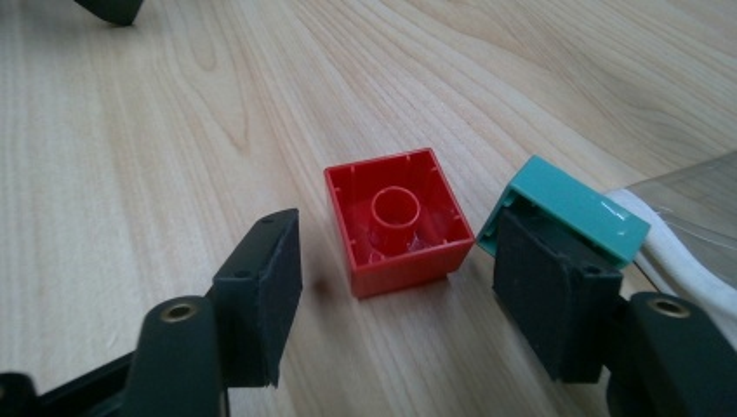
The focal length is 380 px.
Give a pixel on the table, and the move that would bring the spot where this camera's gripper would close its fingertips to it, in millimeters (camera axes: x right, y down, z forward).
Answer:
(131, 131), offset (-96, -35, 26)

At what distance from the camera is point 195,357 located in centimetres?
5.5

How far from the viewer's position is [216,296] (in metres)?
0.067

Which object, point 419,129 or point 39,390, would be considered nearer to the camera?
point 39,390

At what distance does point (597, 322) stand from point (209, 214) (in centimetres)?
10.8

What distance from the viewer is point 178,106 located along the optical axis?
5.75 inches

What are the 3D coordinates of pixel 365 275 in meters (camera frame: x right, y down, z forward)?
(0.000, 0.015, 0.086)

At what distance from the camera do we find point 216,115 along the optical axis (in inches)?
5.67

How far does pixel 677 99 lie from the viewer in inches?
6.25

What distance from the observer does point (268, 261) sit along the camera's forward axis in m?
0.072

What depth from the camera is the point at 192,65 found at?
0.160 meters

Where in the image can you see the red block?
(397, 218)

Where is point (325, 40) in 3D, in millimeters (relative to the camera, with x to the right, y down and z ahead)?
(-19, -76, 172)

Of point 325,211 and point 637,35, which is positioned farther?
point 637,35

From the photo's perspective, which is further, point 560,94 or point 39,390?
point 560,94

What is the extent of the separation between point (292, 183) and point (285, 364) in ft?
0.190

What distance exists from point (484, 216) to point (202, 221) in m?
0.091

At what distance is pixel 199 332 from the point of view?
5.9 cm

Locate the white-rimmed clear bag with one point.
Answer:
(687,226)

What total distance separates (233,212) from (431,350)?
0.240 feet

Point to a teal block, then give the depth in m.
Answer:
(571, 207), 0.081 m
